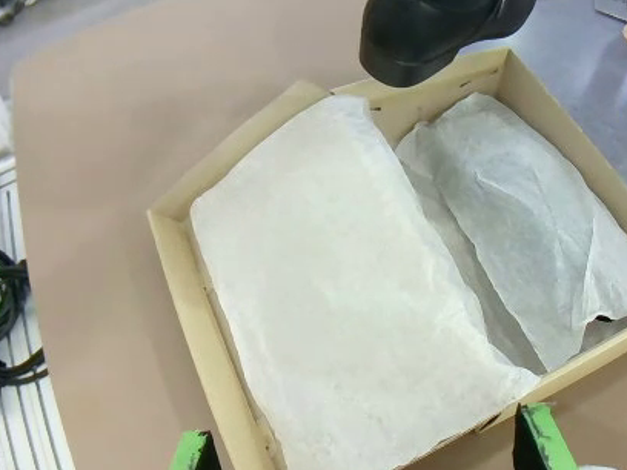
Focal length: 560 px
the camera and the spot at (463, 114) more than 30 centimetres apart? Answer yes or no.
Answer:
Yes.
Can you tell how far the spot at (474, 238) is from the camera in centimeters?
Answer:
About 54.0 centimetres.
How far off is the spot at (466, 303) from whoever took this picture in centimeters?
Answer:
About 39.7 centimetres.
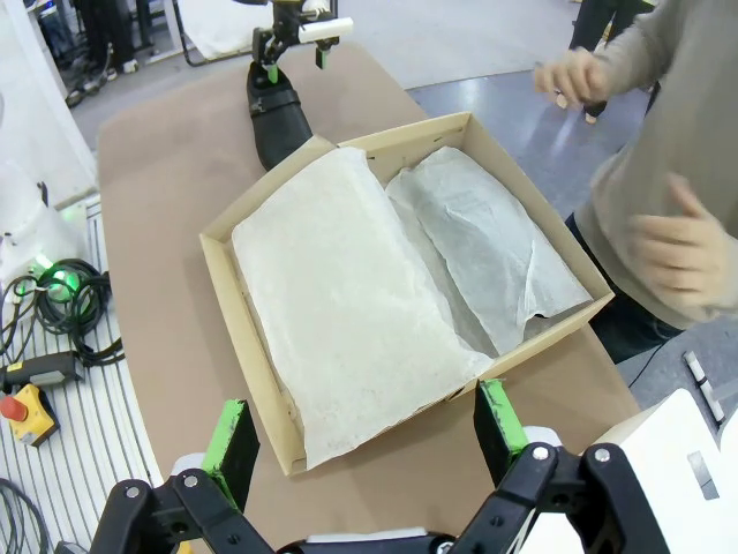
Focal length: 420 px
the camera and the spot at (611, 20) more than 80 centimetres apart? Answer yes or no.
Answer:
Yes.
Can you tell how far the spot at (418, 23) is from the camera in centimeters?
Answer:
About 263.0 centimetres.
How far off is the spot at (521, 249) from whoever took this picture in centimeters?
Answer:
About 47.7 centimetres.
